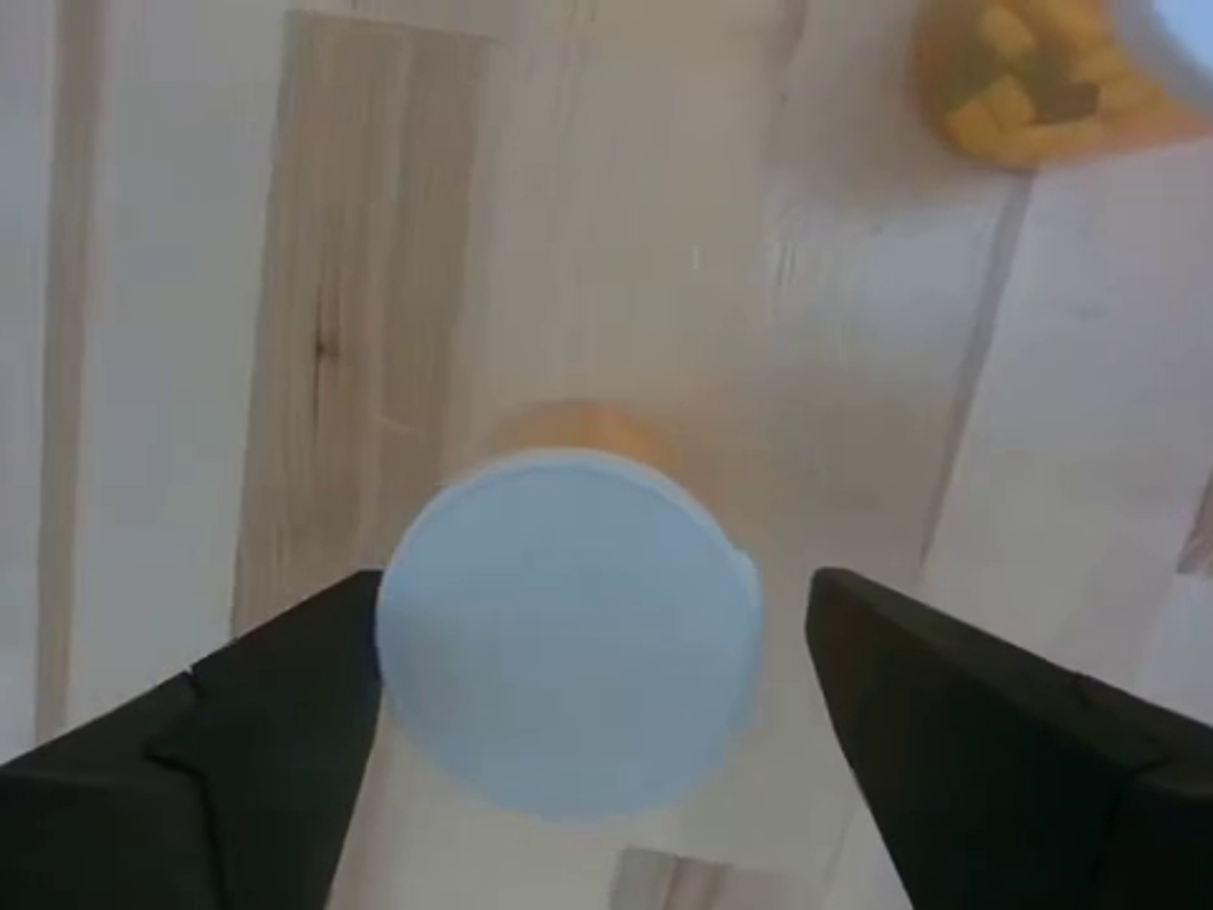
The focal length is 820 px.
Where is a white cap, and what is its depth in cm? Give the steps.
Location: (567, 630)
Edge pixels: (377, 634), (759, 634)
Size in the image = 759 - 377 = 382 px
Actual size ≈ 4.3 cm
Distance = focal length * actual size / size in the image = 820 * 4.3 / 382 = 9.2 cm
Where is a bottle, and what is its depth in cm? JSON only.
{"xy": [1062, 79], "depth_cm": 12.8}
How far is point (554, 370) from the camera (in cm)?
15.5
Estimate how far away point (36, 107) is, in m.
0.155
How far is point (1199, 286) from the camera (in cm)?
13.9
